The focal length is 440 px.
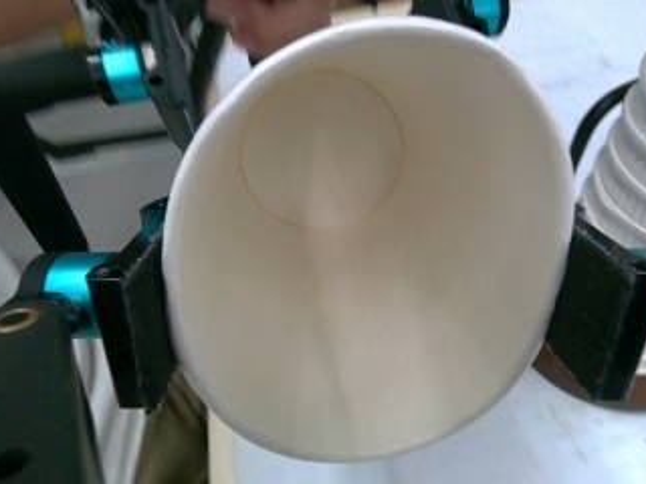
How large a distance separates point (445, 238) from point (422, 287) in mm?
15

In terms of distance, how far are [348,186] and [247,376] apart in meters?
0.082

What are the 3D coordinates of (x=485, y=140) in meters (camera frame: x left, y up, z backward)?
(-0.035, 0.022, -0.095)

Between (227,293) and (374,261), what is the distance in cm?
5.7

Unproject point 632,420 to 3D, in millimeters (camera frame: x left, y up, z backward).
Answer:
(-152, -88, -215)

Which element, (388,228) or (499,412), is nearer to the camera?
(388,228)

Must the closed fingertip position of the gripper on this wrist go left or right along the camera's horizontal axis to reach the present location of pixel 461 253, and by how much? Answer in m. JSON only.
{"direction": "right", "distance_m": 0.027}

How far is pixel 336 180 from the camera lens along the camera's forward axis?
0.507ft

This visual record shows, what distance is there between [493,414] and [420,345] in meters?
0.141

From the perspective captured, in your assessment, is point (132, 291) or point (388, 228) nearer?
point (132, 291)

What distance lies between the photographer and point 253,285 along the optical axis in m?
0.116

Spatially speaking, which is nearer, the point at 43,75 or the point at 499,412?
the point at 499,412

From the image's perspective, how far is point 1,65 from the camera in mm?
395

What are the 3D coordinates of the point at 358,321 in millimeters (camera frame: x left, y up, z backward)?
(-10, -23, -125)

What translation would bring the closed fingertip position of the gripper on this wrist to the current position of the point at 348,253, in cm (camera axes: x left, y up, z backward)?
(0.0, 0.3, -3.7)

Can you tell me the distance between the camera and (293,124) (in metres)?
0.142

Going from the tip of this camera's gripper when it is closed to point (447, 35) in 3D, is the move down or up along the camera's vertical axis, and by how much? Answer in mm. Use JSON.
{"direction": "up", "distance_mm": 40}

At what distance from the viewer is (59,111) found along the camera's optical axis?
5.352ft

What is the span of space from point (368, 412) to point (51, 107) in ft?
1.409

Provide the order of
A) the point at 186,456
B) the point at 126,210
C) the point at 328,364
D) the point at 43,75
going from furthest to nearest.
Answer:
the point at 126,210 → the point at 43,75 → the point at 186,456 → the point at 328,364

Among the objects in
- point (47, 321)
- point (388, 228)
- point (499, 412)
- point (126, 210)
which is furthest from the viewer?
point (126, 210)

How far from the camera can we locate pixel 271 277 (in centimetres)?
12.8

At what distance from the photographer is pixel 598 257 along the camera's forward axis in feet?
0.254

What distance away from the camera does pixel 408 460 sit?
0.698 feet

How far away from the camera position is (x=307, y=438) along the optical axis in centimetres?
9.6

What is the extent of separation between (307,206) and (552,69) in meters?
0.381

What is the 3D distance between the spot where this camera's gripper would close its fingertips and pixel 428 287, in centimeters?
2.4
